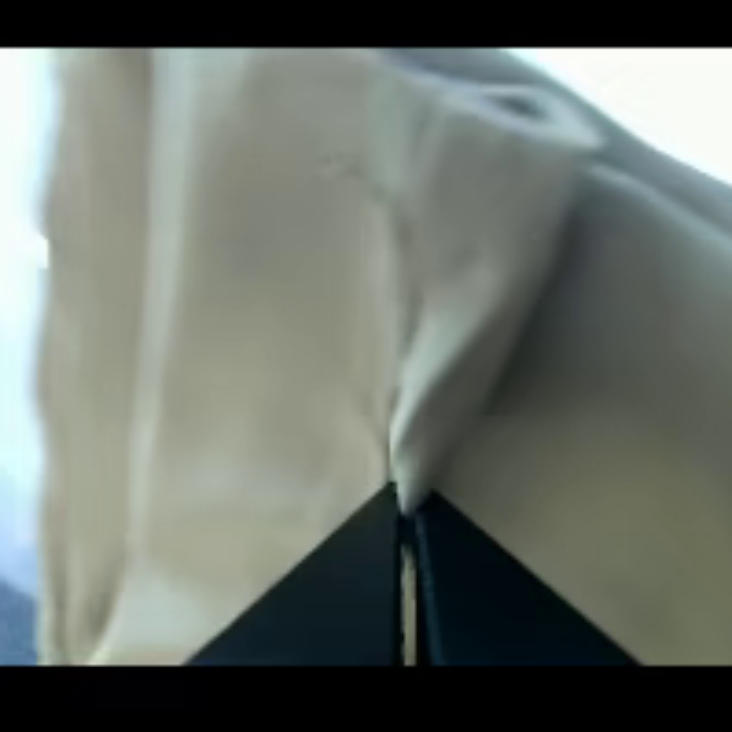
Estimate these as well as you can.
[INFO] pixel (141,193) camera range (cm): 21.3
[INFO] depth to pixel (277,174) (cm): 18.8
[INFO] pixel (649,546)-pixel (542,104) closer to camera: pixel (542,104)
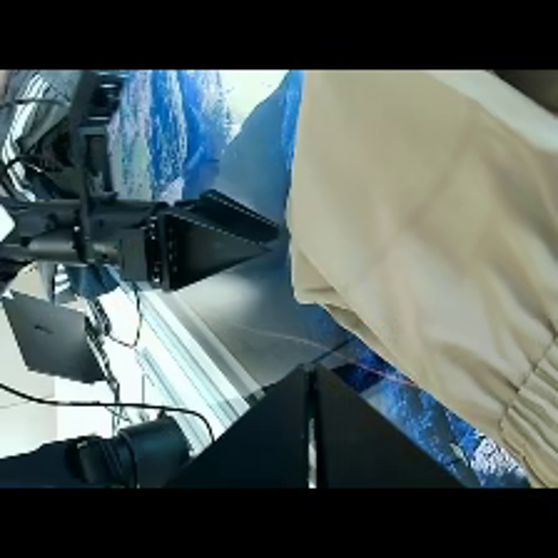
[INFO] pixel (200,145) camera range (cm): 57.4
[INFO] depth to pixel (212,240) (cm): 42.1
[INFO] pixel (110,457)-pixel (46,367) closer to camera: pixel (110,457)
